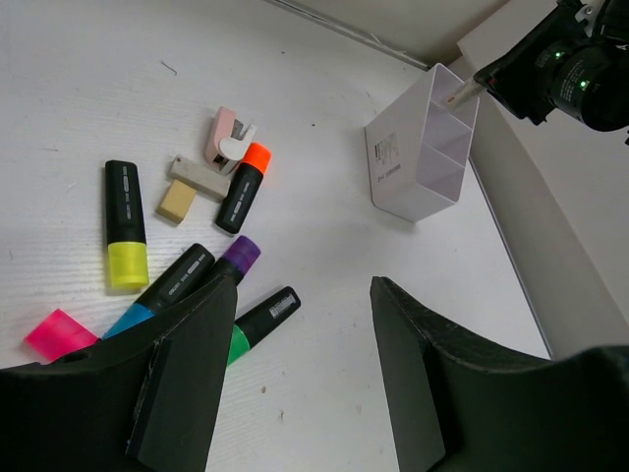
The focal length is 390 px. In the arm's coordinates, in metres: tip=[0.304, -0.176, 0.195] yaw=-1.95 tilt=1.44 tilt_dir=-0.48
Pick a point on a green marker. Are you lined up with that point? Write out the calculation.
Green marker: pixel (260, 320)
Where the gripper would land, going straight down: (157, 365)
Error right in the image ≈ 0.075 m
Error up in the image ≈ 0.046 m
Image right, in the arm's axes = (cos(yaw), sin(yaw)) = (cos(-1.95), sin(-1.95)) = (-0.370, -0.929)
Image up, in the arm's axes = (-sin(yaw), cos(yaw)) = (0.929, -0.370)
Move = error right × image right + error up × image up = 0.075 × (-0.370, -0.929) + 0.046 × (0.929, -0.370) = (0.015, -0.087) m
Goal = tip + move = (0.304, -0.176) + (0.015, -0.087) = (0.319, -0.263) m
Length of the move = √(0.015² + (-0.087)²) = 0.088 m
Lined up (within 0.02 m)? 0.088 ≥ 0.02, so no
